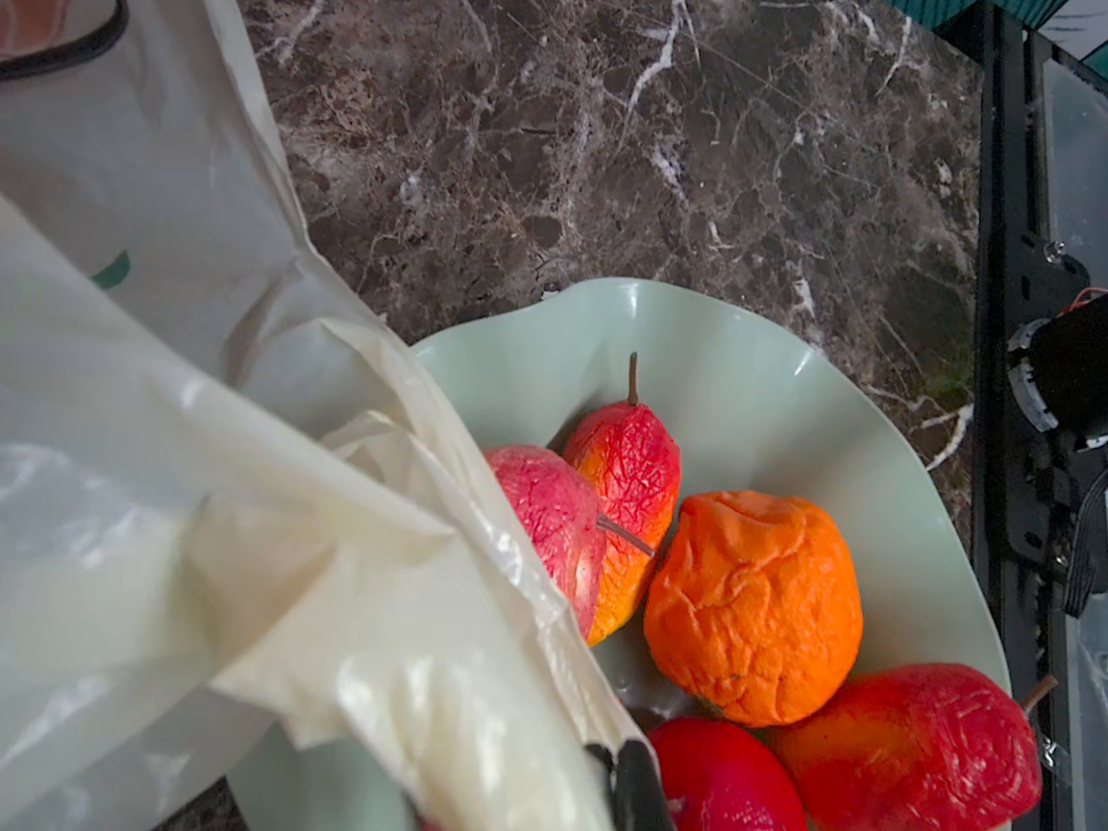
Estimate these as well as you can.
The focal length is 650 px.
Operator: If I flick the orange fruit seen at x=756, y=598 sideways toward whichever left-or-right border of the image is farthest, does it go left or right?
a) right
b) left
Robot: b
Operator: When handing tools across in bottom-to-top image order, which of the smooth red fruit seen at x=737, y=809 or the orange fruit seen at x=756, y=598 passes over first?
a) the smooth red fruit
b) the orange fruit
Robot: a
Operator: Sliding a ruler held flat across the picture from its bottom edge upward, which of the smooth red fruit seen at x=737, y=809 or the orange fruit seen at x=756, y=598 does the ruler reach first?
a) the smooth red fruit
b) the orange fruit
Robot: a
